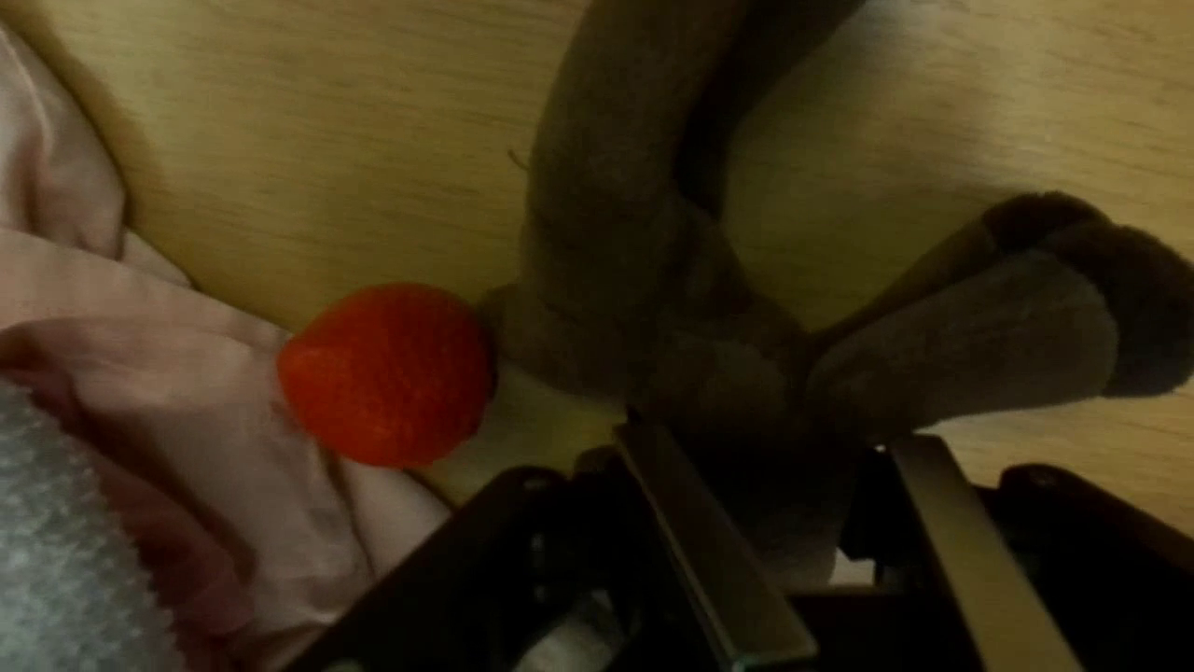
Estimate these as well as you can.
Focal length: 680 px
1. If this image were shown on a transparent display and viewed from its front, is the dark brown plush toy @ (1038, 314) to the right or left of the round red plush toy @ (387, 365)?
right
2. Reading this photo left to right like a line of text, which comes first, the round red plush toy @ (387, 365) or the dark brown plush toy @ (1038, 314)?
the round red plush toy
